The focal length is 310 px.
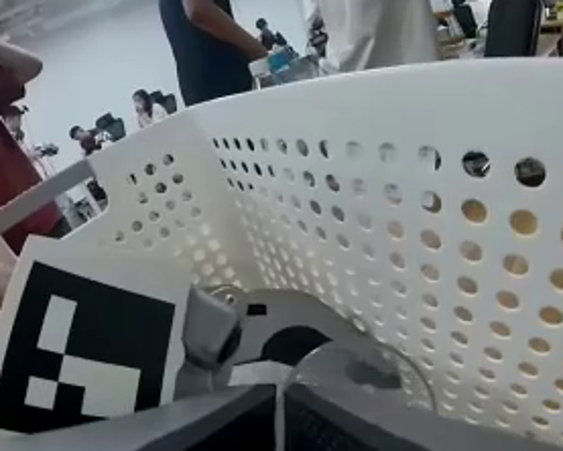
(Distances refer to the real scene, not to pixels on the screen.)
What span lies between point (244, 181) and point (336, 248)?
0.09 m

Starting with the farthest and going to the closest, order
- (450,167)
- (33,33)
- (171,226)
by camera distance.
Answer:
(33,33) → (171,226) → (450,167)

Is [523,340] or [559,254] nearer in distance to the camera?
[559,254]

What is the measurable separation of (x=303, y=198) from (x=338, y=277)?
5.4 cm

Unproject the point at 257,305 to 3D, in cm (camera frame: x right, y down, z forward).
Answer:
(-1.3, 4.3, 16.2)

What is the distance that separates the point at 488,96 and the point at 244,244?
9.32 inches

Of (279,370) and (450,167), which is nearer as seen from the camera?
(450,167)

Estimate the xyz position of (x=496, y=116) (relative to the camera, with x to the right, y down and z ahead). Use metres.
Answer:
(0.062, -0.032, 0.076)

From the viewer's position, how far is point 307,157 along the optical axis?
0.15 m

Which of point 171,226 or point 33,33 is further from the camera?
point 33,33

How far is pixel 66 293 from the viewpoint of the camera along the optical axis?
0.09m

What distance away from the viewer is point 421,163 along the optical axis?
0.339 ft

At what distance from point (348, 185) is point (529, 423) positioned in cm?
14.6

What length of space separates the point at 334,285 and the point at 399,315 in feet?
0.17

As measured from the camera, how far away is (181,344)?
10.5cm

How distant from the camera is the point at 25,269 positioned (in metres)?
0.08

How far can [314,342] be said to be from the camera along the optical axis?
0.17 metres

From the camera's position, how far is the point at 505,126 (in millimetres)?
75

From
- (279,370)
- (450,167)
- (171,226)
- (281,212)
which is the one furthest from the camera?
(171,226)

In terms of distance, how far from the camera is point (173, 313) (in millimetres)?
107

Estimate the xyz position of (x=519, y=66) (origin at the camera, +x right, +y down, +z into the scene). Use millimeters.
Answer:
(63, -43, 64)

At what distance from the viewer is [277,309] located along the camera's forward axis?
0.537 ft

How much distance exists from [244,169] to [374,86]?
0.13 m
